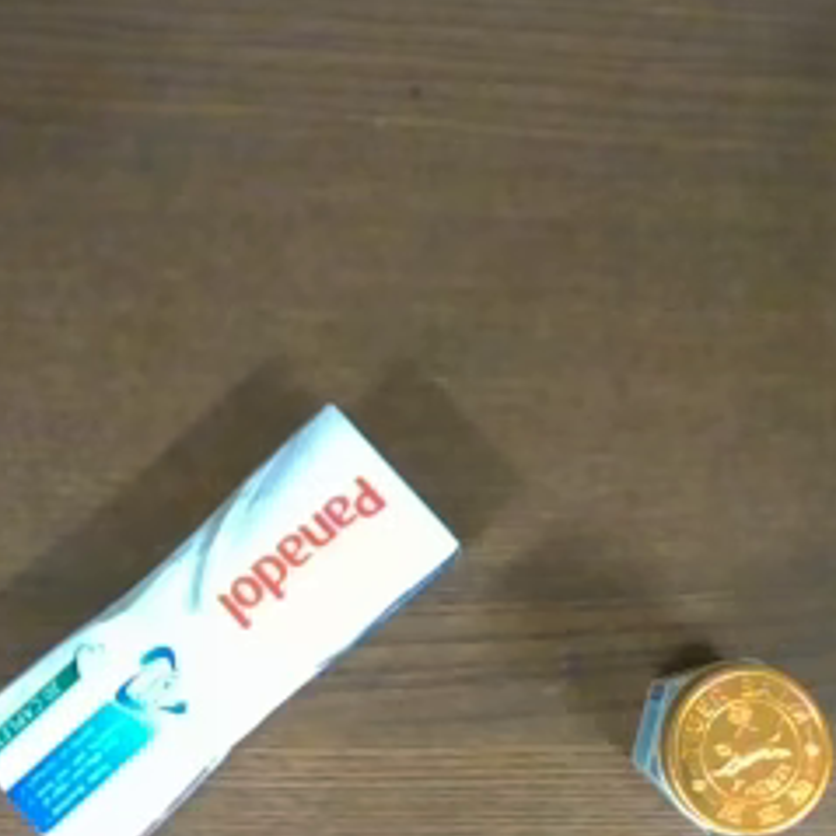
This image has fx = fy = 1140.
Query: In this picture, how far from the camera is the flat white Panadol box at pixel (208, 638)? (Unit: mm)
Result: About 276 mm.
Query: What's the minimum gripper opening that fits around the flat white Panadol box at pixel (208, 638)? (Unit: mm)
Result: About 45 mm.
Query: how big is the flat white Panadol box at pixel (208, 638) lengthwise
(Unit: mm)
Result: About 120 mm.
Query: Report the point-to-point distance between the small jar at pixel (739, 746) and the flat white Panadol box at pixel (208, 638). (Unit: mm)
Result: About 130 mm.
